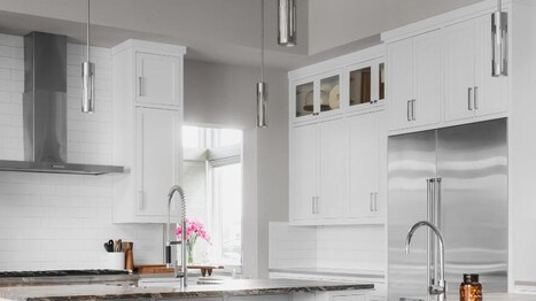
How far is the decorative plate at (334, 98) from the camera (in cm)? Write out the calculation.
Edge pixels: (334, 84), (334, 109)
True span ~ 24.5 cm
Span in the image = 109 - 84 = 25 px
Focal length ~ 830 px
Distance from the camera = focal length * true span / span in the image = 830 * 24.5 / 25 = 813.4 cm
